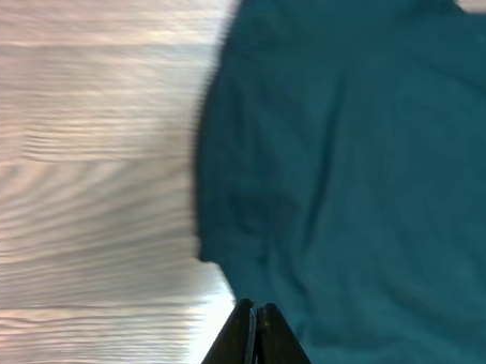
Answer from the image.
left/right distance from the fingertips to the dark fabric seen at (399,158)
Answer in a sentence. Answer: The lateral shift required before the jaws line up with the dark fabric is 0.123 meters to the right.
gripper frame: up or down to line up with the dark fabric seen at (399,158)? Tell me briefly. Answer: Go down.
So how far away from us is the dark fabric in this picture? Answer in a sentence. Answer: The dark fabric lies at roughly 0.304 meters from the camera.
